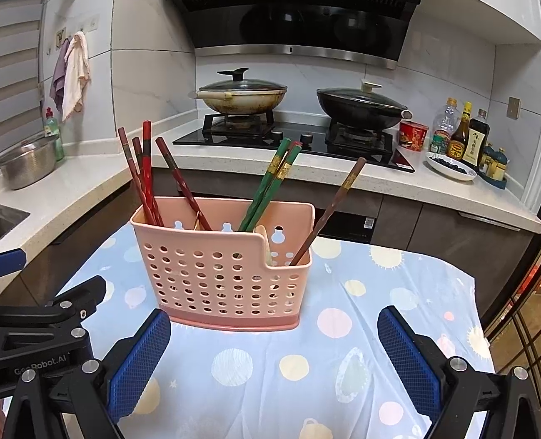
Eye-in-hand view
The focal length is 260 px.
Which is the more faraway one, pixel <172, 236> or pixel <365, 142>? pixel <365, 142>
closest to cam between the pink chopstick holder at <223, 263> and pixel <115, 368>? pixel <115, 368>
What's the z-distance of pixel <282, 309> from the camera? roughly 0.284 metres
which one is more distant pixel <121, 73> or pixel <159, 135> pixel <159, 135>
Length of the straight line joining pixel <121, 73> and the pink chopstick holder at <223, 263>? roughly 0.783 metres
